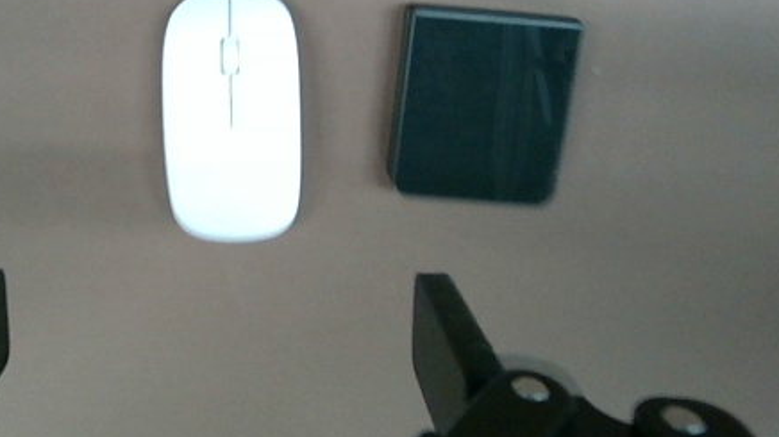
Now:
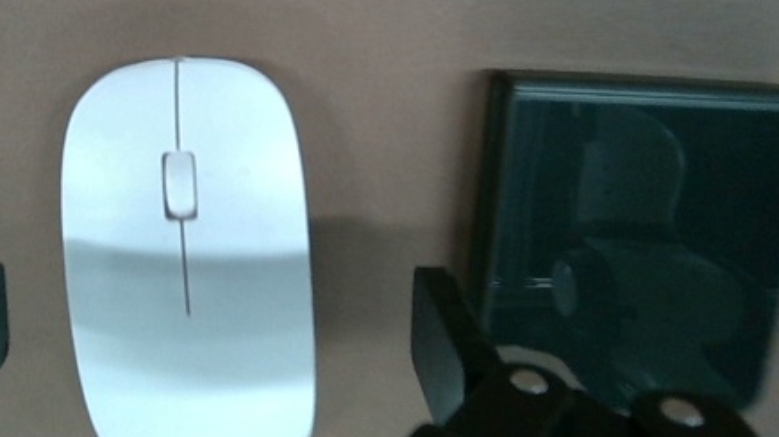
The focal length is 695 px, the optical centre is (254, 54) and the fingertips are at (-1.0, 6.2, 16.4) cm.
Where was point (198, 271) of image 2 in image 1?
[238, 104]
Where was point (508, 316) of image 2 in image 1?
[407, 148]
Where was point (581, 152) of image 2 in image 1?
[452, 49]
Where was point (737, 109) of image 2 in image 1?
[539, 26]
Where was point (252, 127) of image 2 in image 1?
[271, 26]
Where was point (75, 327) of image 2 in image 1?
[168, 136]
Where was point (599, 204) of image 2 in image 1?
[462, 79]
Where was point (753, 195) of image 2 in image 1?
[547, 76]
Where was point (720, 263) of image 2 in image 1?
[529, 116]
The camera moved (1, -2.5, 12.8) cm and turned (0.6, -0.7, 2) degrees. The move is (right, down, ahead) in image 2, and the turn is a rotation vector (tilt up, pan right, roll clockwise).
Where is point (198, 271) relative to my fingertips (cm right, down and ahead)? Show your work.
Match in image 1: (238, 104)
Lens distortion: small
Without the rotation = (238, 104) rotated by (-0.6, 0.7, -2) degrees = (248, 112)
Disparity in y = 112 − 271 = -159 px
Pixels from centre = 112 − 54 = 58 px
Depth = (focal length × move down − pixels from centre × move ahead) ÷ disparity = (695 × (-2.5) − 58 × 12.8) ÷ (-159) = (-1737.5 − 742.4) ÷ (-159) = -2479.9 ÷ (-159) = 15.6 cm
Right of the camera = (x − centre x) × depth ÷ focal length = (198 − 254) × 15.6 ÷ 695 = -1.3 cm
Down from the camera = (y − centre y) × depth ÷ focal length = (271 − 54) × 15.6 ÷ 695 = 4.9 cm
From the fingertips = (right, down, depth) − fingertips = (-1.3, 4.9, 15.6) − (-1.0, 6.2, 16.4) = (-0.3, -1.3, -0.8) cm
Is that point where the fingertips would close? maybe
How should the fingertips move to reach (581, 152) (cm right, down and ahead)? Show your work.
Match in image 1: (452, 49)
Lens distortion: small
Without the rotation = (452, 49) rotated by (-0.6, 0.7, -2) degrees = (461, 49)
Disparity in x = 461 − 581 = -120 px
Pixels from centre = 461 − 254 = 207 px
Depth = (focal length × move right − pixels from centre × move ahead) ÷ disparity = (695 × 1 − 207 × 12.8) ÷ (-120) = (695 − 2649.6) ÷ (-120) = -1954.6 ÷ (-120) = 16.3 cm
Right of the camera = (x − centre x) × depth ÷ focal length = (581 − 254) × 16.3 ÷ 695 = 7.7 cm
Down from the camera = (y − centre y) × depth ÷ focal length = (152 − 54) × 16.3 ÷ 695 = 2.3 cm
From the fingertips = (right, down, depth) − fingertips = (7.7, 2.3, 16.3) − (-1.0, 6.2, 16.4) = (8.7, -3.9, -0.1) cm
Is that point where the fingertips would close? no
